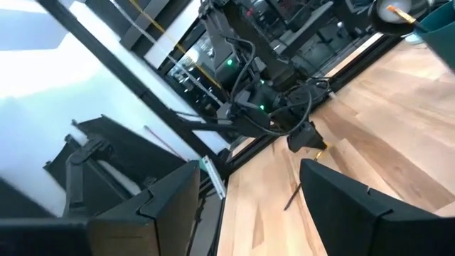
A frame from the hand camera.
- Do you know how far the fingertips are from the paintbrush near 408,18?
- The distance from the fingertips to the paintbrush near 408,18 is 436 millimeters.
